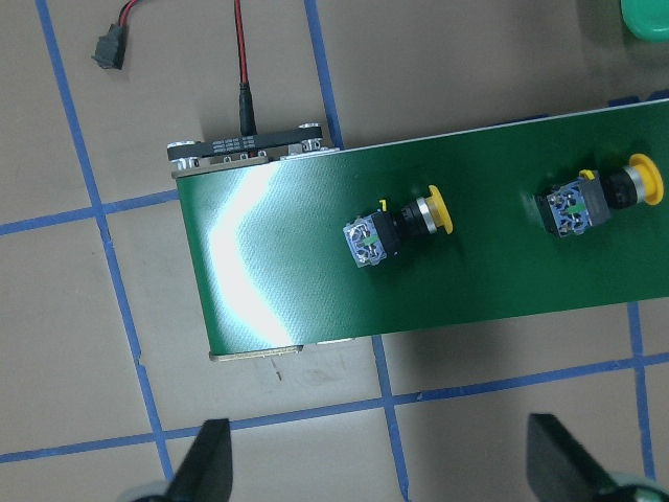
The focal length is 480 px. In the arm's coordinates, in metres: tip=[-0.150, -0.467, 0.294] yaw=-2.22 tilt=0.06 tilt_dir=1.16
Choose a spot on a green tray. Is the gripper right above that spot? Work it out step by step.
Green tray: pixel (282, 282)
Where the gripper would land: (371, 287)
Gap right in the image ≈ -0.071 m
Gap up in the image ≈ 0.005 m
Image right, in the arm's axes = (cos(yaw), sin(yaw)) = (cos(-2.22), sin(-2.22)) = (-0.605, -0.797)
Image up, in the arm's axes = (-sin(yaw), cos(yaw)) = (0.797, -0.605)
Move = gap right · image right + gap up · image up = -0.071 · (-0.605, -0.797) + 0.005 · (0.797, -0.605) = (0.047, 0.054) m
Goal = tip + move = (-0.150, -0.467) + (0.047, 0.054) = (-0.103, -0.413) m
Length of the move = √(0.047² + 0.054²) = 0.072 m
Lined up (within 0.02 m)? 0.072 ≥ 0.02, so no
